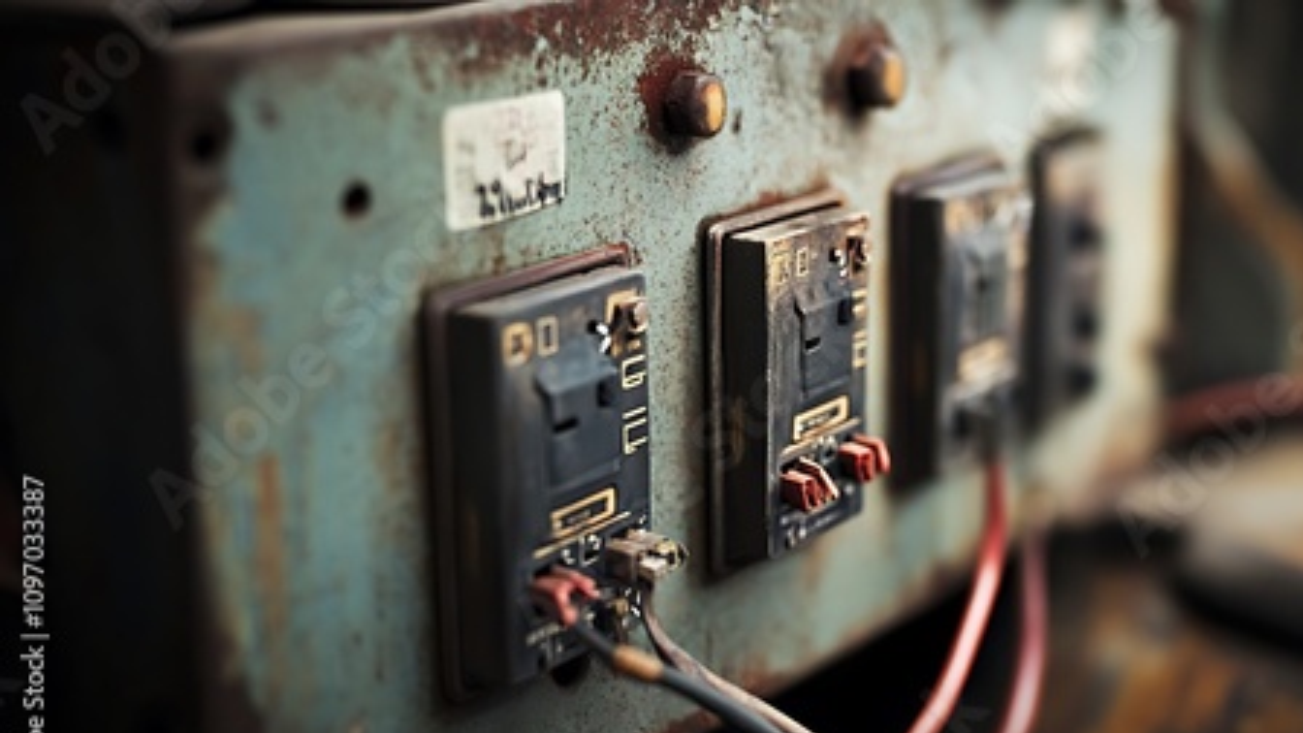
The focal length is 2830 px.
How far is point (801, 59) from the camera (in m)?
0.79
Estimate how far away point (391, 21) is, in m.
0.66
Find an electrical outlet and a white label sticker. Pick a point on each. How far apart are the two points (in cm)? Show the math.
Electrical outlet: pixel (536, 452), depth ≈ 68.5 cm
White label sticker: pixel (504, 158), depth ≈ 68.9 cm
Offset in the image plane ≈ 7.2 cm
Depth offset = 68.9 − 68.5 = 0.4 cm
Total distance = √(offset in the image plane² + depth offset²) = √(7.2² + 0.4²) = 7.2 cm
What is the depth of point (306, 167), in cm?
63.9
